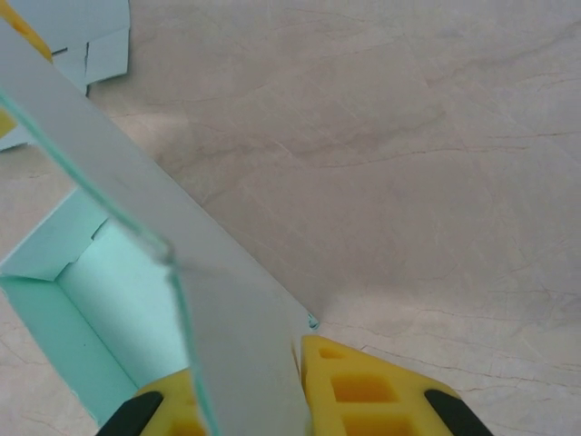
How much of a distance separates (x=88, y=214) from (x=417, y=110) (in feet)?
0.678

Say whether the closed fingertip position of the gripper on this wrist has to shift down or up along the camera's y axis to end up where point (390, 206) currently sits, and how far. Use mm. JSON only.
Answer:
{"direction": "up", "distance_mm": 42}

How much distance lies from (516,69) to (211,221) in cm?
19.8

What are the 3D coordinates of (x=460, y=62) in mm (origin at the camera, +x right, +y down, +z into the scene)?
(104, -93, 210)

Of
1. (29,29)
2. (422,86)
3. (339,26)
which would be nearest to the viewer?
(29,29)

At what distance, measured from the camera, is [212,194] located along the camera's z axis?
0.749ft

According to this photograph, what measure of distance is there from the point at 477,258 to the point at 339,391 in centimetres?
14.7

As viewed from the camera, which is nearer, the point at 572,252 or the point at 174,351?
the point at 572,252

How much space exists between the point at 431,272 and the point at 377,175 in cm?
6.1

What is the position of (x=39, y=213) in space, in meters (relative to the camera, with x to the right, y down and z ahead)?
(-0.179, -0.004, 0.257)

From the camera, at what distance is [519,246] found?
182 mm

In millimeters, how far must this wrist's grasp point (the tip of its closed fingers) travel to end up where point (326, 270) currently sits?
112

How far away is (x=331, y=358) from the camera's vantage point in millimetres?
76

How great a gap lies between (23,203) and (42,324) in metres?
0.114

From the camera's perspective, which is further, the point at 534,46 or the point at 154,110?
the point at 154,110

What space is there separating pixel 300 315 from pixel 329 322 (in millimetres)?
17

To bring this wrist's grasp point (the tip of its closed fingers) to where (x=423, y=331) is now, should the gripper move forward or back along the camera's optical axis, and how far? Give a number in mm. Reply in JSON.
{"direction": "forward", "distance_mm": 91}

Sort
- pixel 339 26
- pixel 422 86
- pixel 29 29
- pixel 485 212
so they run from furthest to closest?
pixel 339 26 → pixel 422 86 → pixel 485 212 → pixel 29 29

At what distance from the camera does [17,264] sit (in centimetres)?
20.0

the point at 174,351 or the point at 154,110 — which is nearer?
the point at 174,351

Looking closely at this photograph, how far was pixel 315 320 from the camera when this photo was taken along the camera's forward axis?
0.197 m

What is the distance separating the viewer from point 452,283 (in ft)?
0.610

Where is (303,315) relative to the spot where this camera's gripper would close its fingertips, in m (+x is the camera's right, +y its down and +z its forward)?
(0.008, 0.018, 0.103)

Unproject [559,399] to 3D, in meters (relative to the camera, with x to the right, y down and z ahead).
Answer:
(0.128, 0.084, 0.165)

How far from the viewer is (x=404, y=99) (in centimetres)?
21.3

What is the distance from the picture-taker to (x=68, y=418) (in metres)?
0.218

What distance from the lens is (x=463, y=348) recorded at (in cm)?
17.8
